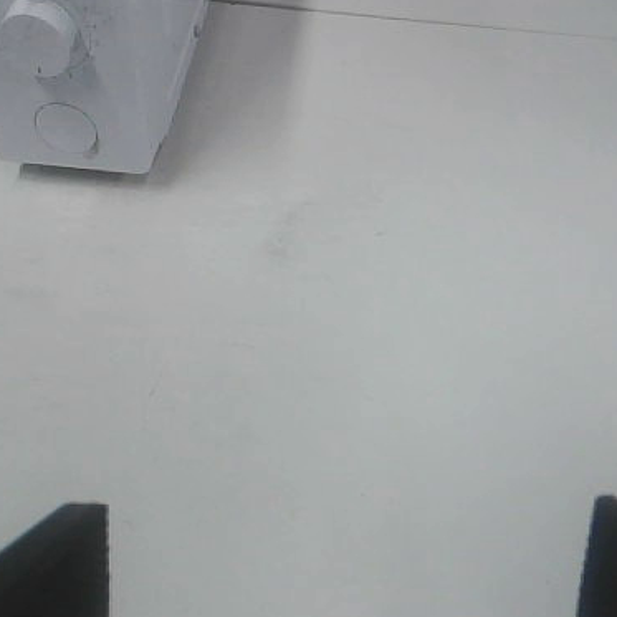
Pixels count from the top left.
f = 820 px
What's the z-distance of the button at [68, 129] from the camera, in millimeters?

roughly 490 millimeters

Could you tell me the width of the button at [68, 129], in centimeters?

roughly 3.5 centimeters

